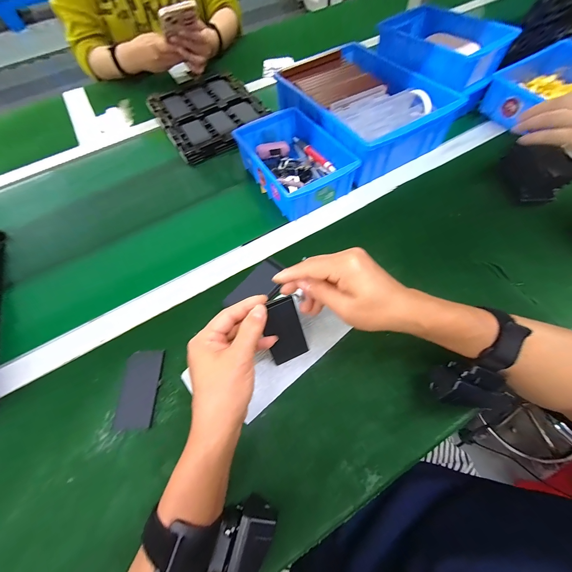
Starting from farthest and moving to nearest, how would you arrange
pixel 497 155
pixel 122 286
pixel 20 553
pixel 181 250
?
pixel 181 250, pixel 122 286, pixel 497 155, pixel 20 553

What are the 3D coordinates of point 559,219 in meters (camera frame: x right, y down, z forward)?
(0.396, -0.096, 0.366)

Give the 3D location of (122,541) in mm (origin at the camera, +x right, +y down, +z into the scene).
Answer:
(-158, 246, 243)

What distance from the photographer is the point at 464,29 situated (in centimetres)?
44.8

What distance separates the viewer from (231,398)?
0.210 metres

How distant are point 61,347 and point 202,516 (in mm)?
292

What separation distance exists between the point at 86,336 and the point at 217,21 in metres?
0.838

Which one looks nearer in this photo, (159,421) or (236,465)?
(236,465)

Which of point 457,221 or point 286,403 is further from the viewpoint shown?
point 457,221

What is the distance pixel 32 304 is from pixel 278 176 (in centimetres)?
44.5

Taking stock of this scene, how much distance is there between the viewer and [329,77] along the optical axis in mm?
510

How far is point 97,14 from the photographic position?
62.9 cm

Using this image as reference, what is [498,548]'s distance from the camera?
0.214 meters

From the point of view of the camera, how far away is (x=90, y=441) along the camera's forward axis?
28.4 cm

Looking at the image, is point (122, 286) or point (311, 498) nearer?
point (311, 498)

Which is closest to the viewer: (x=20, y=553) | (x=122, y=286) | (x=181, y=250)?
(x=20, y=553)

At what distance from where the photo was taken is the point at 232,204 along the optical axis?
1.859ft

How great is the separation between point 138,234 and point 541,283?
2.196ft

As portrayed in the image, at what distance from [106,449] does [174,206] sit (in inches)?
16.89

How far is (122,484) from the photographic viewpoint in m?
0.263

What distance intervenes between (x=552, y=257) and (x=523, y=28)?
1.270 feet

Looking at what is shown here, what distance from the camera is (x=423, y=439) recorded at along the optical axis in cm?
26.1

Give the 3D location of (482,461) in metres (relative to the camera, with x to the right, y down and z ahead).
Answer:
(0.661, 0.590, 0.851)
